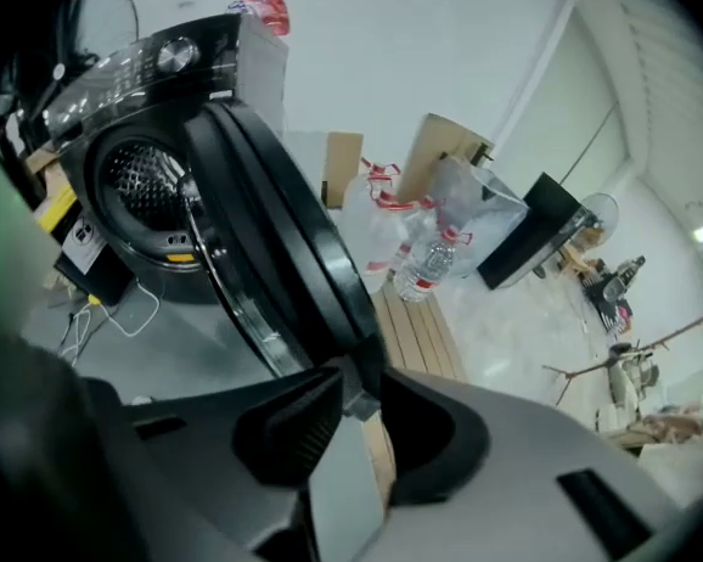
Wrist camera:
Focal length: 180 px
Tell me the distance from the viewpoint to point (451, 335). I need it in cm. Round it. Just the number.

106

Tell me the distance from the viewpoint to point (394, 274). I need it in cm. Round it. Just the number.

108

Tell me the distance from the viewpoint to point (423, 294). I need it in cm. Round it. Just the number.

103

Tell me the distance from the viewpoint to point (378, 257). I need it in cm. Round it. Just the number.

76

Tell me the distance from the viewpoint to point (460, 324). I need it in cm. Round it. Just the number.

118

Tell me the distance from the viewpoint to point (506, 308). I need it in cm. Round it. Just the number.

137

